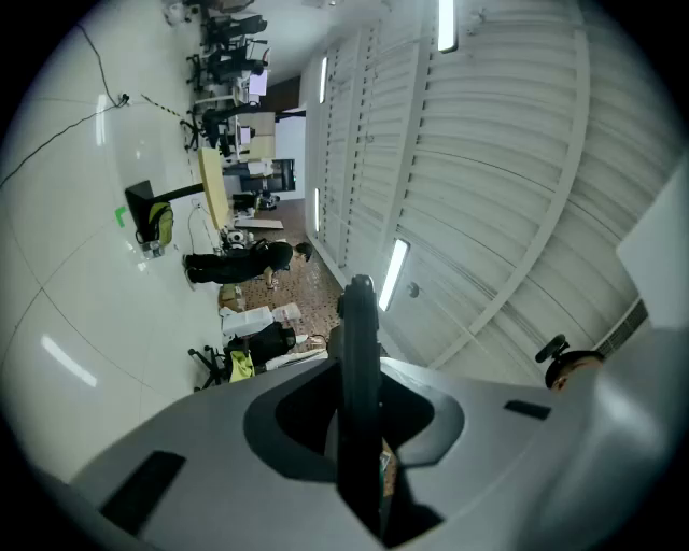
Work out how far the spot at (x=496, y=263) is from the camera's viewpoint.
=> The depth is 1.28 m.
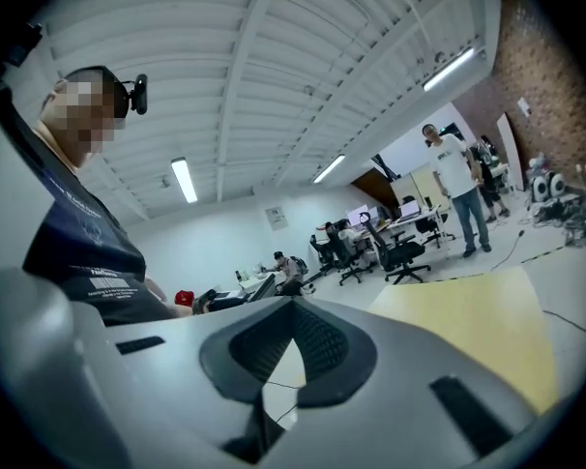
Work out how far the spot at (x=219, y=256) is from the camera's viewpoint.
=> The depth is 3.01 m.
